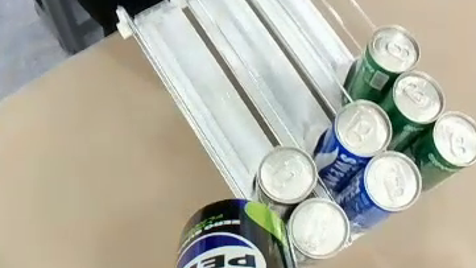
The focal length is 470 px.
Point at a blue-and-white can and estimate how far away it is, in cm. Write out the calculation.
Location: (359, 132)
Edge pixels: (332, 125), (367, 161)
Apparent size = sqrt((367 - 332)^2 + (161 - 125)^2) = 50 px
True size: about 4.3 cm
Distance from the camera = focal length * true size / apparent size = 470 * 4.3 / 50 = 40.4 cm
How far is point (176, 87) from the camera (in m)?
0.549
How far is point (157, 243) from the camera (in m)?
0.521
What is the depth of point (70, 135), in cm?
54.5
